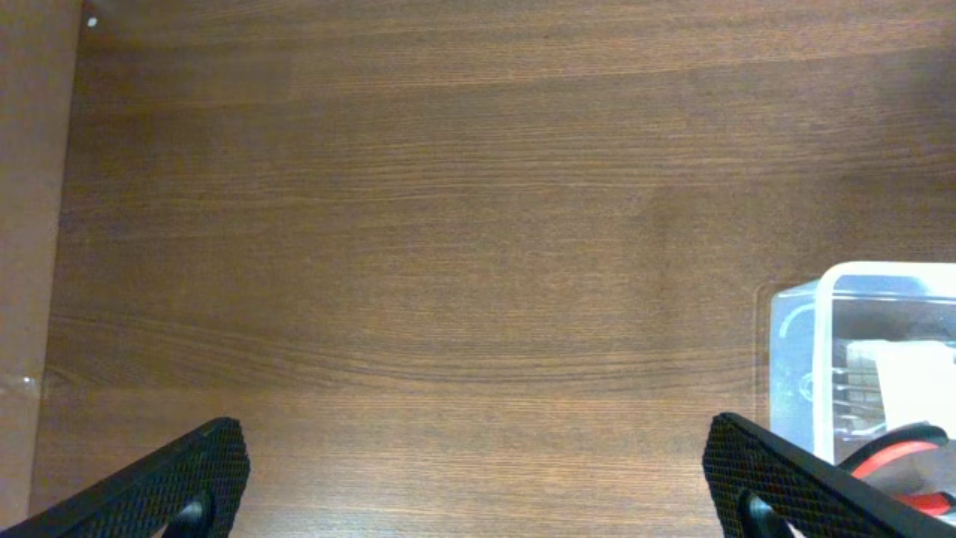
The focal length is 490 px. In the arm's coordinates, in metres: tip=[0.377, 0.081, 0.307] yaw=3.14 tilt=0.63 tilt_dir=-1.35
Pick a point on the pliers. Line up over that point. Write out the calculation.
Pliers: pixel (917, 438)
Where the gripper would land: (535, 368)
Error right in the image ≈ 0.282 m
Error up in the image ≈ -0.047 m
Image right, in the arm's axes = (cos(yaw), sin(yaw)) = (cos(3.14), sin(3.14)) = (-1.000, 0.002)
Image up, in the arm's axes = (-sin(yaw), cos(yaw)) = (-0.002, -1.000)
Move = error right * image right + error up * image up = 0.282 * (-1.000, 0.002) + (-0.047) * (-0.002, -1.000) = (-0.282, 0.048) m
Goal = tip + move = (0.377, 0.081) + (-0.282, 0.048) = (0.095, 0.129) m
Distance to move = sqrt((-0.282)^2 + 0.048^2) = 0.286 m
Lined up already (within 0.02 m)? 0.286 >= 0.02, so no
